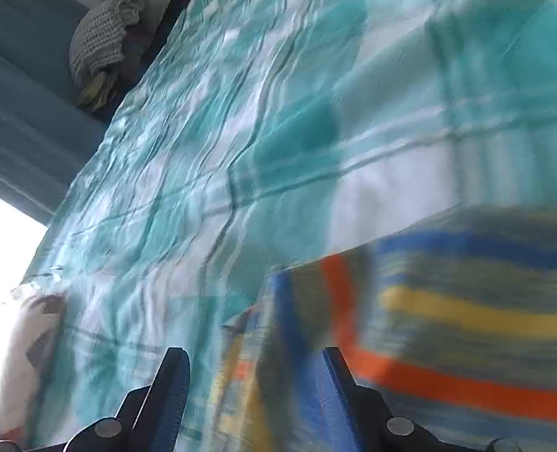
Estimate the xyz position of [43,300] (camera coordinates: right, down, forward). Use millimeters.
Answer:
(-344, 102, 448)

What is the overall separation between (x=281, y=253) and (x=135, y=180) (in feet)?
1.130

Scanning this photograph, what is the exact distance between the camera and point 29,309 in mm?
441

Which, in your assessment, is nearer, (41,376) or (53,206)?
(41,376)

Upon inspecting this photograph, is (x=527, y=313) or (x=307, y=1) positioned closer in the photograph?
(x=527, y=313)

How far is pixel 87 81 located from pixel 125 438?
7.023ft

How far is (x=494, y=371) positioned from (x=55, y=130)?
1.908m

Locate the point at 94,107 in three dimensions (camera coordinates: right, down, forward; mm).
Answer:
(-953, -652, 1699)

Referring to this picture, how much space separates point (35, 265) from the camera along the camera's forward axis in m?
0.810

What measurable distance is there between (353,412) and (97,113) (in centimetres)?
202.8

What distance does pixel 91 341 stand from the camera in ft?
1.063

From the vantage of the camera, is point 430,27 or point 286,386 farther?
point 430,27

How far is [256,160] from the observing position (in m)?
0.262

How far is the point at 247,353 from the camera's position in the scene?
164mm

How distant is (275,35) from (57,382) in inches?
20.21

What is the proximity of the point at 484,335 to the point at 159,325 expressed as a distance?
21.2 centimetres

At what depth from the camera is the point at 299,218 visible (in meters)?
0.212

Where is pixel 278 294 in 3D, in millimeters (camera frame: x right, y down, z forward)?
(0, 32, 169)

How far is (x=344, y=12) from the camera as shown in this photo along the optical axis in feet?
1.068

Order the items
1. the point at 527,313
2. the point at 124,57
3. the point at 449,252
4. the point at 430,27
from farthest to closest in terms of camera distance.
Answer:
the point at 124,57, the point at 430,27, the point at 449,252, the point at 527,313

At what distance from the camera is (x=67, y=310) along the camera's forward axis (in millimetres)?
425

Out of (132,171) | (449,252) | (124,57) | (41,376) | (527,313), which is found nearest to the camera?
(527,313)

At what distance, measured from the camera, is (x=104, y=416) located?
24.6 cm
